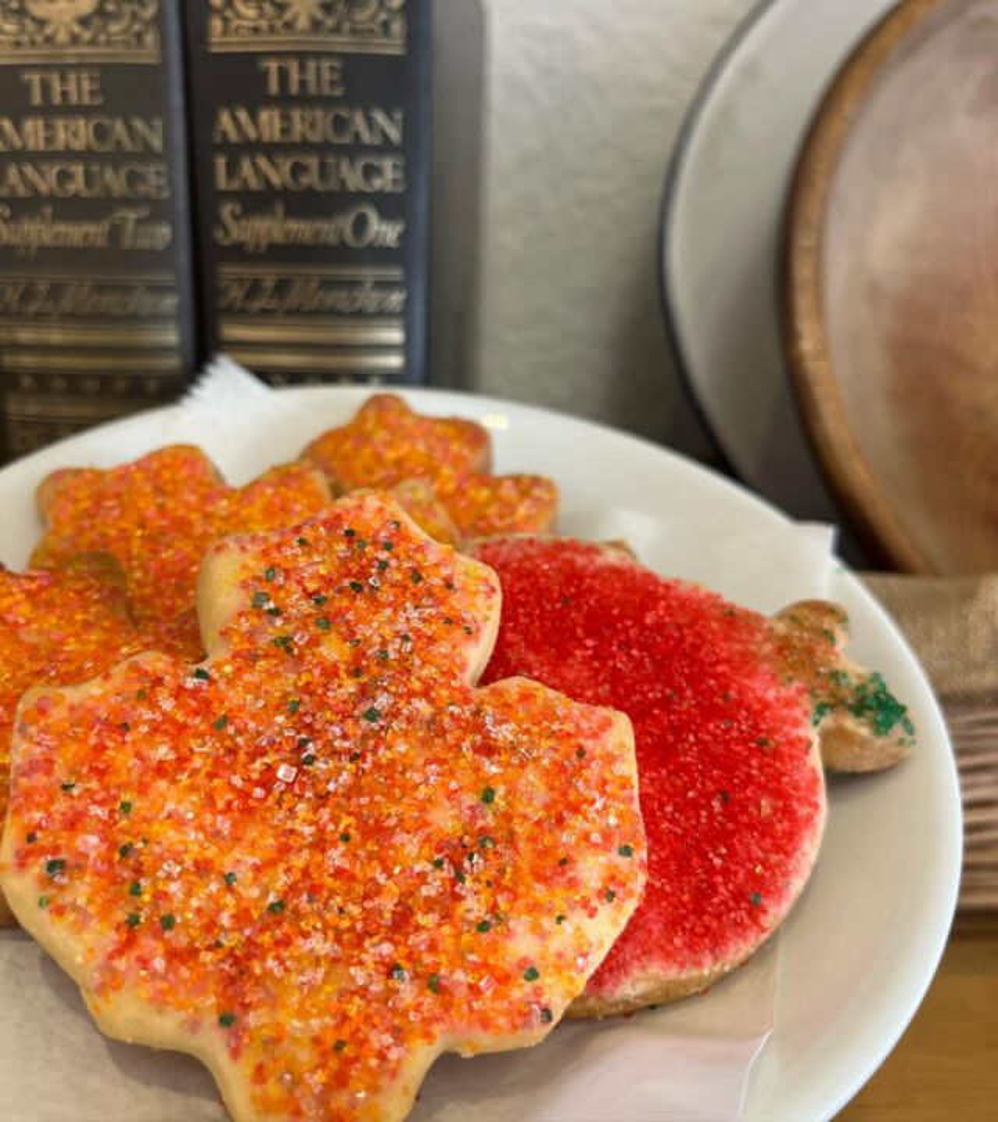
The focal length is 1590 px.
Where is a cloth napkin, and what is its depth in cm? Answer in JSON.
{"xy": [961, 695], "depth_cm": 33.4}
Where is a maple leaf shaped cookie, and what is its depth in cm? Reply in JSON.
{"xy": [166, 522], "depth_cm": 31.5}
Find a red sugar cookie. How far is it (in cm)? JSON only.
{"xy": [696, 744], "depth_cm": 28.0}
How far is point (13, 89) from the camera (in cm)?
33.0
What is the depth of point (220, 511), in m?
0.315
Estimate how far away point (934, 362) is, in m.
0.403
